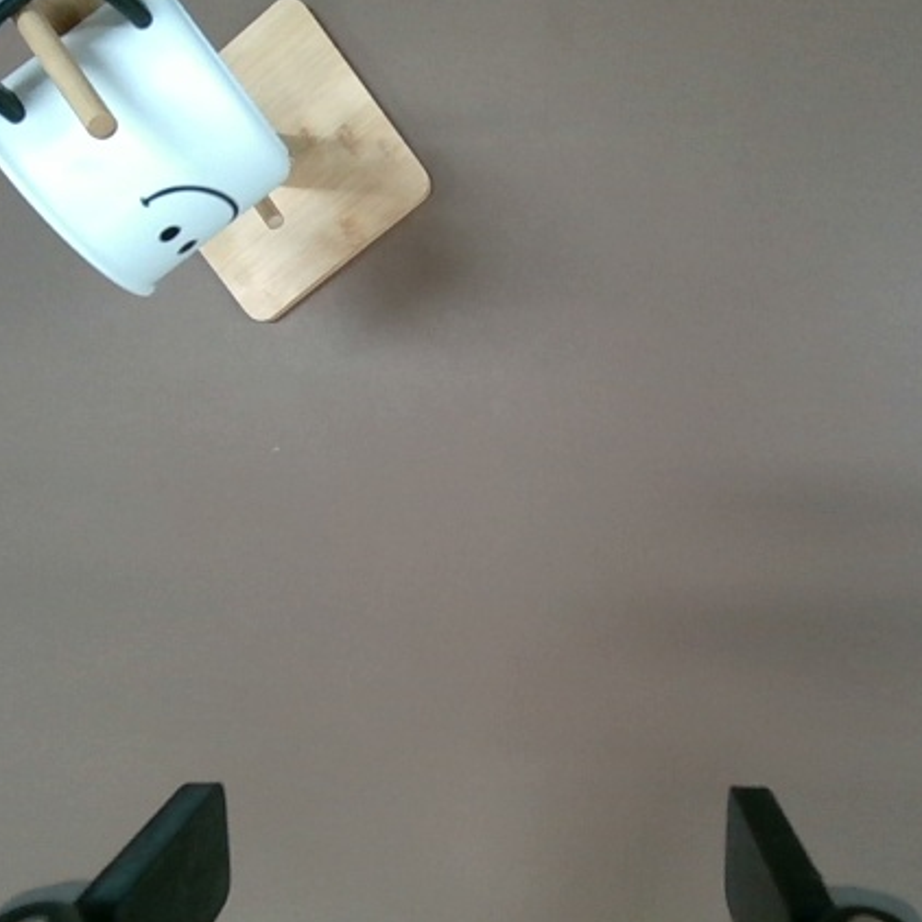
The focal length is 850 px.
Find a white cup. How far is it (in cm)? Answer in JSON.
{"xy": [138, 197], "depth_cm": 32.3}
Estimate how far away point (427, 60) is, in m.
0.575
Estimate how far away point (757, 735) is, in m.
0.633
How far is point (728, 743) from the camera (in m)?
0.635
